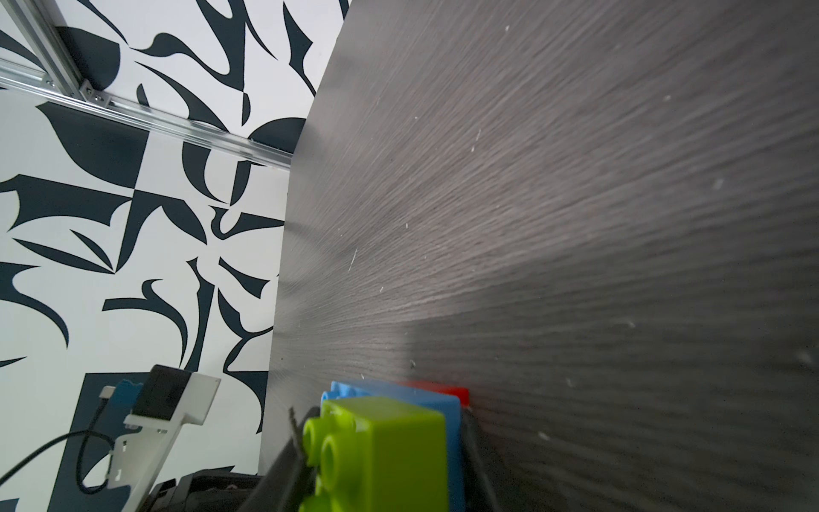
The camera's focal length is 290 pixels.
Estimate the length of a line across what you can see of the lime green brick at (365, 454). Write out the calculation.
Actual span: about 3.5 cm
Edges: (306, 454), (445, 454)
Span in pixels = 445 - 306 = 139 px
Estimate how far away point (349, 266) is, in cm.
24.9
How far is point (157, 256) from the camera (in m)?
0.590
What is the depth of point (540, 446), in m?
0.082
